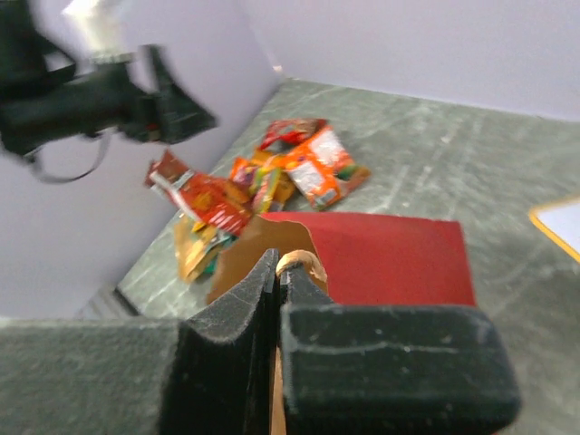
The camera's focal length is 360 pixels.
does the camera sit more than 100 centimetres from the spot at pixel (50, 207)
no

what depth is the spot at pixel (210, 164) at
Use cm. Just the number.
94.9

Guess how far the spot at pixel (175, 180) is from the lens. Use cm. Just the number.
64.1

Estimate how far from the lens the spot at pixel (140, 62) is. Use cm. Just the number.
73.9

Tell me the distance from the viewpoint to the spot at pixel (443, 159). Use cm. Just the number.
65.0

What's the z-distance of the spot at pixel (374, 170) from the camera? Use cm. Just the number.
70.3

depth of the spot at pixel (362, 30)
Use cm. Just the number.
70.7

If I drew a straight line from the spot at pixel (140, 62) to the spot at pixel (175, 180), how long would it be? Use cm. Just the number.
29.7

